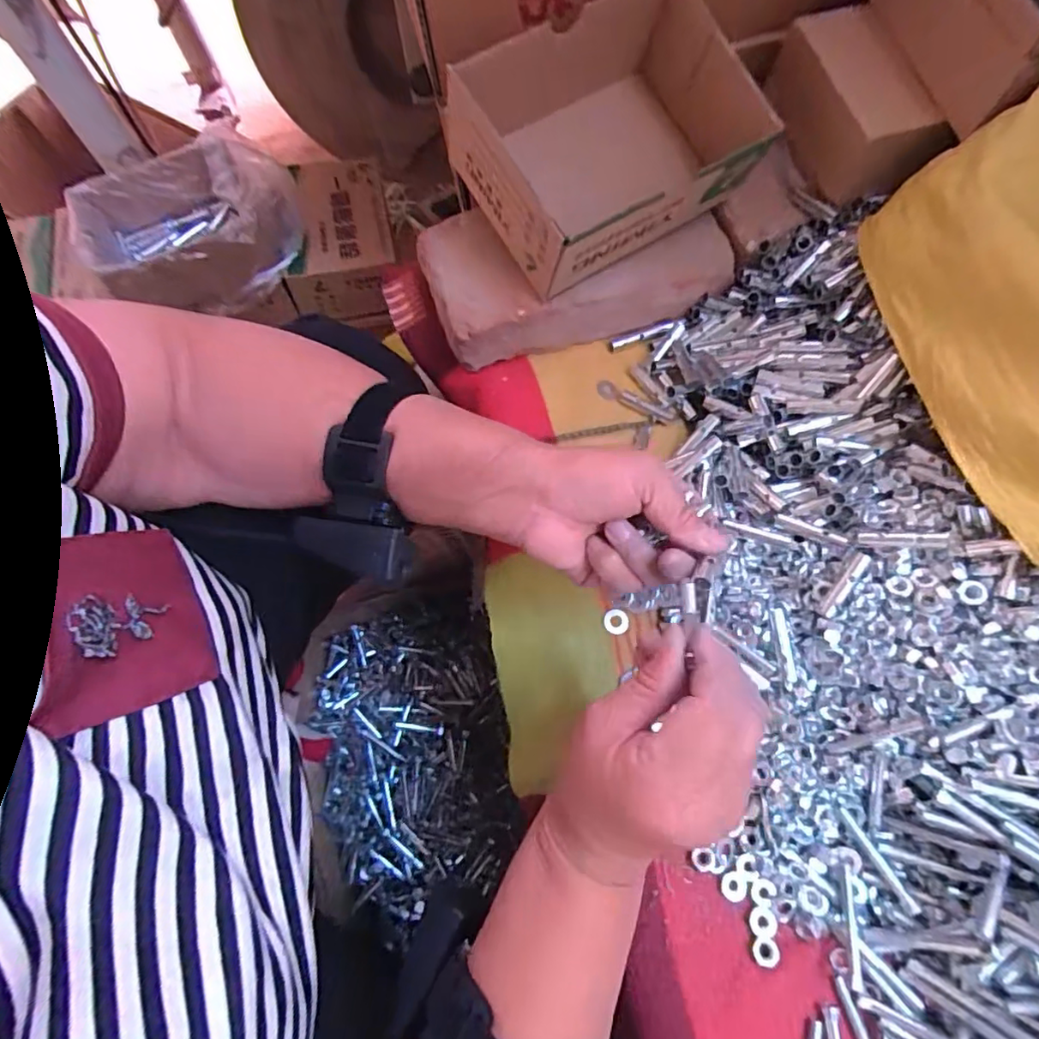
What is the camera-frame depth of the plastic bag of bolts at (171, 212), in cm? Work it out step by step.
Edge pixels: (68, 224), (304, 224)
Physical size parallel to the image plane ~ 25.5 cm
Apparent size = 304 - 68 = 236 px
Focal length ~ 570 px
Depth = focal length * physical size / apparent size = 570 * 25.5 / 236 = 61.6 cm
